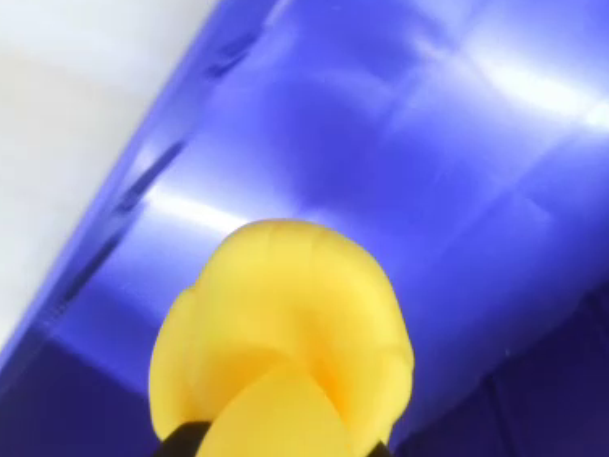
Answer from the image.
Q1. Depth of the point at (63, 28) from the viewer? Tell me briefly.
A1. The point at (63, 28) appears at a camera distance of 139 mm.

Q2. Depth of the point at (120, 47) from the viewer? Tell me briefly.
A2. The point at (120, 47) appears at a camera distance of 141 mm.

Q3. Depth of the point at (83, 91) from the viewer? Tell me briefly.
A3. The point at (83, 91) appears at a camera distance of 145 mm.

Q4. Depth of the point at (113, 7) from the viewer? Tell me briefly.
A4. The point at (113, 7) appears at a camera distance of 137 mm.

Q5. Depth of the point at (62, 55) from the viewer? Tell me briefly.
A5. The point at (62, 55) appears at a camera distance of 142 mm.

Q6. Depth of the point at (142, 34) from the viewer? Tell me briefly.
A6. The point at (142, 34) appears at a camera distance of 139 mm.

